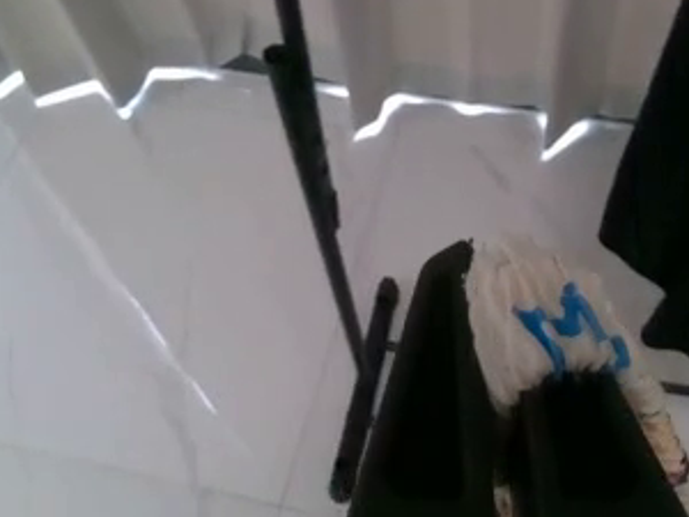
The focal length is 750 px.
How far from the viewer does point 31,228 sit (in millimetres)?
1524

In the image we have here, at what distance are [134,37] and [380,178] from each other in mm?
614

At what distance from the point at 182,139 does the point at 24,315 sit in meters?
0.47

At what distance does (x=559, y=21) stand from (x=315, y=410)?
2.512 feet

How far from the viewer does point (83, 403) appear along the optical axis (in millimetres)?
1319

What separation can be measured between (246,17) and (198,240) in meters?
0.50

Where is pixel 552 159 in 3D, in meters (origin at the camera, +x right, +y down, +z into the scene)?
(0.421, -0.198, 1.474)

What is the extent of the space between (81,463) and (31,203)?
570 millimetres

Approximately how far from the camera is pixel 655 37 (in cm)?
124.4

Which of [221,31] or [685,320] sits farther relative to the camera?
[221,31]

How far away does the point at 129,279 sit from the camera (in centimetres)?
144.2

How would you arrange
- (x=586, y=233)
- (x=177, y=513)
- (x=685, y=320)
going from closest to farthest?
(x=685, y=320), (x=177, y=513), (x=586, y=233)

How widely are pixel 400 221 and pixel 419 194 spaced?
2.91 inches

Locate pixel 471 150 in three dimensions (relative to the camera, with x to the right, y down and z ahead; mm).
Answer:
(263, -218, 1508)

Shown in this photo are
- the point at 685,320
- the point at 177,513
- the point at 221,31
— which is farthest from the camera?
the point at 221,31

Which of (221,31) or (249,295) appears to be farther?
(221,31)

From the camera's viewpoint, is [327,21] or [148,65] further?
[148,65]

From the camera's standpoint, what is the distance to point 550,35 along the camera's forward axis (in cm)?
127.5

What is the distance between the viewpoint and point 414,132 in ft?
5.07

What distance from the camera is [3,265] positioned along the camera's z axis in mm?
1485

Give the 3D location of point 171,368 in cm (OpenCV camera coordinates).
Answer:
(-29.9, 19.5, 133.5)

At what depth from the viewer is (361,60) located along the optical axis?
1.43 metres

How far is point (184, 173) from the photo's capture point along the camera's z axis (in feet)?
5.12
